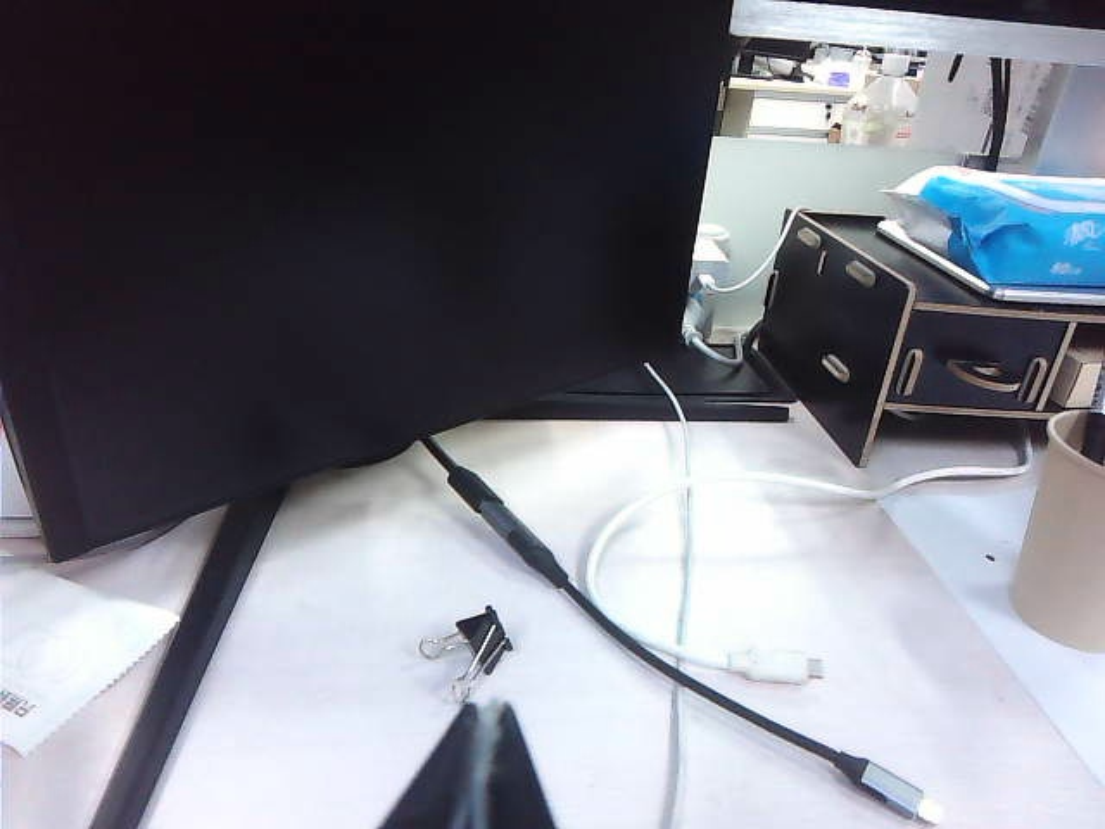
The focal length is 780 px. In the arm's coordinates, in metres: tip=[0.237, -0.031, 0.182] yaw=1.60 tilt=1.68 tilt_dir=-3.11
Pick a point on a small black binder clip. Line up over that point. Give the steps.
Small black binder clip: at (486, 638)
Spot straight below the gripper: below the image
Error right in the image ≈ -0.014 m
Error up in the image ≈ 0.181 m
Image right, in the arm's axes = (cos(yaw), sin(yaw)) = (cos(1.60), sin(1.60)) = (-0.029, 1.000)
Image up, in the arm's axes = (-sin(yaw), cos(yaw)) = (-1.000, -0.029)
Move = error right * image right + error up * image up = -0.014 * (-0.029, 1.000) + 0.181 * (-1.000, -0.029) = (-0.181, -0.019) m
Target = tip + move = (0.237, -0.031) + (-0.181, -0.019) = (0.056, -0.050) m
Distance to move = sqrt((-0.181)^2 + (-0.019)^2) = 0.182 m
Already lined up (within 0.02 m)? 0.182 >= 0.02, so no
